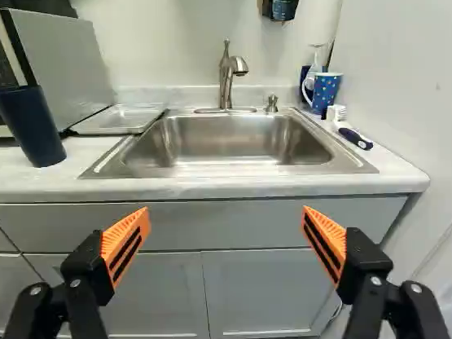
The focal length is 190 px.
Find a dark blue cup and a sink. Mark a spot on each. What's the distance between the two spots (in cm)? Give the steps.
Dark blue cup: at (29, 125), depth: about 40.1 cm
Sink: at (142, 149), depth: about 58.7 cm
Difference in the image plane: about 16.4 cm
Depth difference = 58.7 - 40.1 = 18.6 cm
Distance = sqrt(difference in the image plane^2 + depth difference^2) = sqrt(16.4^2 + 18.6^2) = 24.8 cm
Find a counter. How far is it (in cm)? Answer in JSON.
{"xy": [15, 178], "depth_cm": 41.6}
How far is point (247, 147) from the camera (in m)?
0.839
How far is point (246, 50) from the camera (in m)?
0.808
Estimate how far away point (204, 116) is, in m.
0.788
